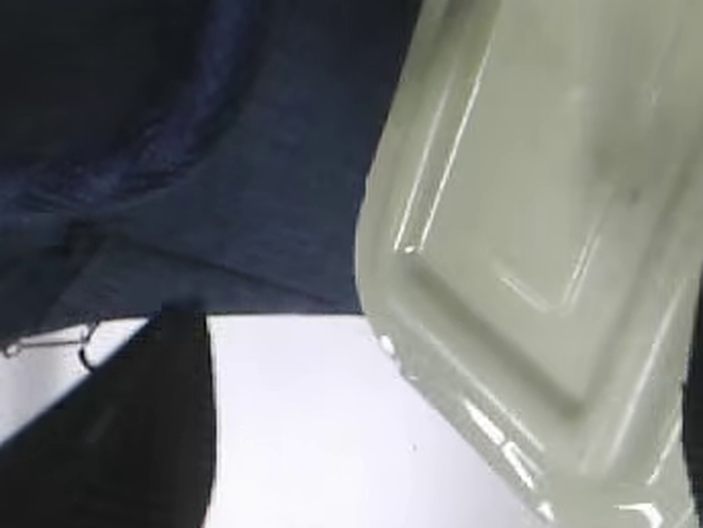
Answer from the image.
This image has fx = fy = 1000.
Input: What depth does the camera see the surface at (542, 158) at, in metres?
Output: roughly 0.174 metres
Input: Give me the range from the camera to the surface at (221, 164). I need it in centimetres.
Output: roughly 27.2 centimetres
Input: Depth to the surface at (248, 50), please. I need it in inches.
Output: roughly 6.5 inches
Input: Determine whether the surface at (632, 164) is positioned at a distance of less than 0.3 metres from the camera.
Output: yes
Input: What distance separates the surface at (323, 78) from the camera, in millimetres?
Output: roughly 261 millimetres
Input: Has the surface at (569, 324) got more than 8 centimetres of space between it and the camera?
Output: yes
